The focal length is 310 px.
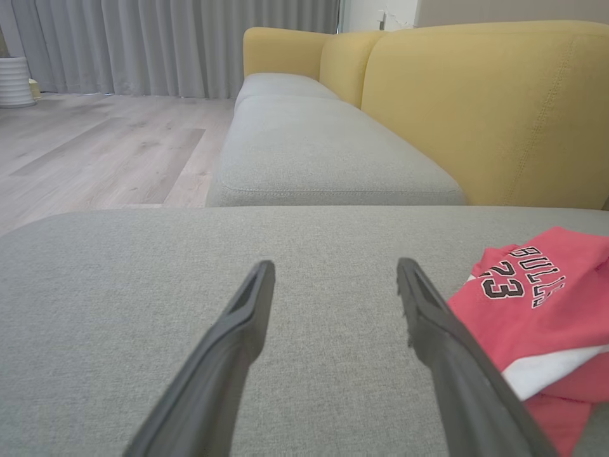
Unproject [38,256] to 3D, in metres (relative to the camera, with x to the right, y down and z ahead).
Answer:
(-0.276, 0.029, 0.337)

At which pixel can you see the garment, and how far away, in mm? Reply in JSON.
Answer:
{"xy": [575, 310], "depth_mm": 186}

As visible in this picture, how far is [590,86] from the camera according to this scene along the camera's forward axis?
0.508 meters

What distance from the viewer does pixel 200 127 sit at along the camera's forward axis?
2.372 metres

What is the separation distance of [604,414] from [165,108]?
327.6 centimetres

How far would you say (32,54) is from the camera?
10.339 feet

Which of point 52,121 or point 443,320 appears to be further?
point 52,121

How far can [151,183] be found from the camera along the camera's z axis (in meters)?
1.438

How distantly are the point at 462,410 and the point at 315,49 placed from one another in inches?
114.85

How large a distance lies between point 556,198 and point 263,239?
2.122 ft

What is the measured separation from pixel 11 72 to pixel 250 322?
3.596 meters

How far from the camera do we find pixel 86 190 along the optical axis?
135.3cm

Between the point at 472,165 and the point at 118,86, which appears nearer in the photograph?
the point at 472,165

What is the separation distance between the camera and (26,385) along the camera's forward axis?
0.205 metres

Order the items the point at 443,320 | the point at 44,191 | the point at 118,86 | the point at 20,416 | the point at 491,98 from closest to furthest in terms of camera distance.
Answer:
the point at 443,320
the point at 20,416
the point at 491,98
the point at 44,191
the point at 118,86

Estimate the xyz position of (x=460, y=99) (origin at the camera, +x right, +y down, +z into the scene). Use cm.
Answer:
(39.6, -32.9, 75.8)

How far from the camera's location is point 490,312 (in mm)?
207

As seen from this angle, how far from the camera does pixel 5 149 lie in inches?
68.89
